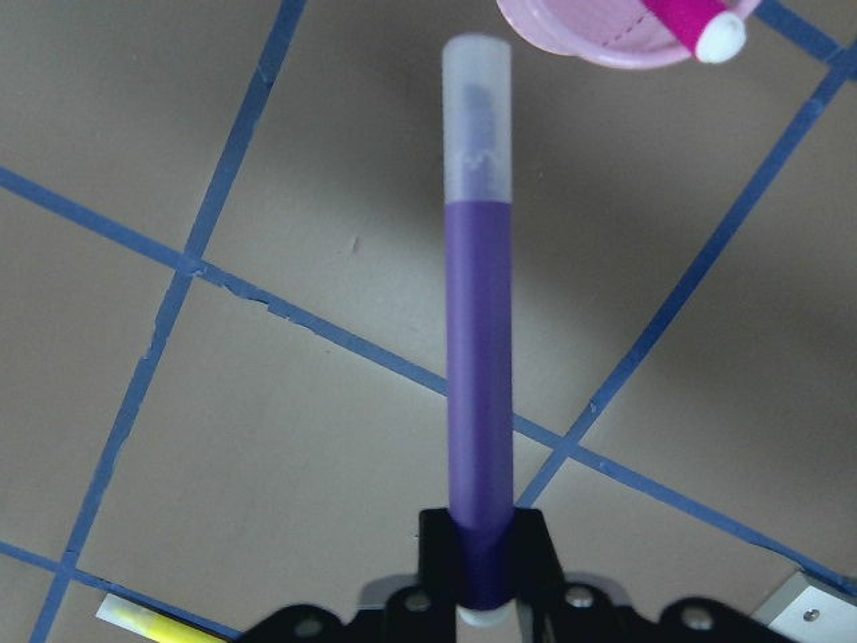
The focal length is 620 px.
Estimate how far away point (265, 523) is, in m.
0.395
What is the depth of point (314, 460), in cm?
37.5
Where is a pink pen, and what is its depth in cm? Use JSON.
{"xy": [703, 26], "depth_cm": 18.8}
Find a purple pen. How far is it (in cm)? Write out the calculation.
Location: (477, 60)
Endpoints: (447, 330), (510, 329)
Size in pixels = √((510 - 447)² + (330 - 329)²) = 63 px
Physical size ≈ 1.5 cm
Depth = focal length × physical size / size in pixels = 620 × 1.5 / 63 = 14.8 cm
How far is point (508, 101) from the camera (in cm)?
14.7
